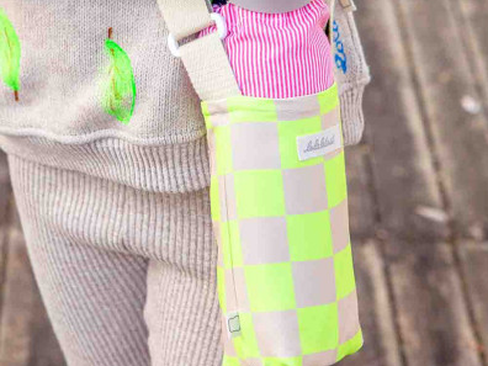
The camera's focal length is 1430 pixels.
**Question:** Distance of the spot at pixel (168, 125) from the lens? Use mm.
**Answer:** Approx. 1102 millimeters

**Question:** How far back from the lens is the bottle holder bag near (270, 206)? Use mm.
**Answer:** Approx. 1029 millimeters

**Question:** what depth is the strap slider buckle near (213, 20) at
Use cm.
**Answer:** Approx. 104.7 centimeters

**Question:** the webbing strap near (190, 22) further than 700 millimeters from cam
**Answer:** Yes

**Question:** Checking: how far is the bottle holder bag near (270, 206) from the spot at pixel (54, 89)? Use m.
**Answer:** Approx. 0.232 meters

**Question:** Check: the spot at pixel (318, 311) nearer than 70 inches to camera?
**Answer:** Yes

